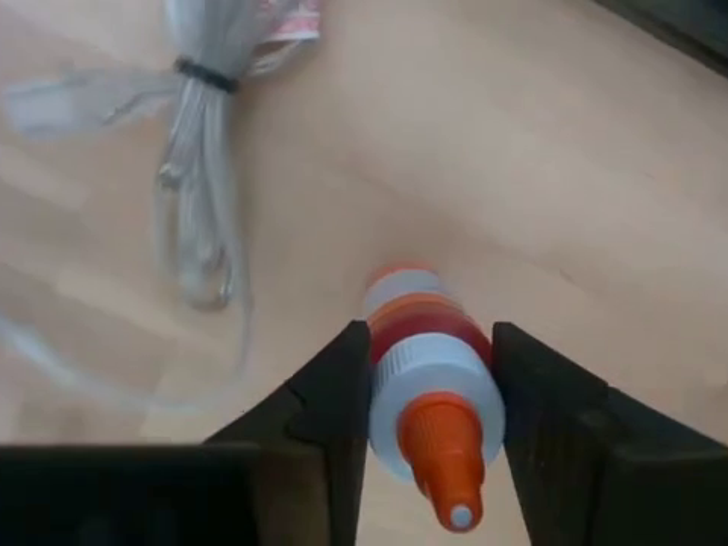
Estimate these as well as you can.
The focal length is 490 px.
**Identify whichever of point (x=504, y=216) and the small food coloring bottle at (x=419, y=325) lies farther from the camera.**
point (x=504, y=216)

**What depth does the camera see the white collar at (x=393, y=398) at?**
roughly 8.8 cm

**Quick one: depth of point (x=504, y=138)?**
roughly 19.4 cm

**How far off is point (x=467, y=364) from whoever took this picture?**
roughly 8.8 cm

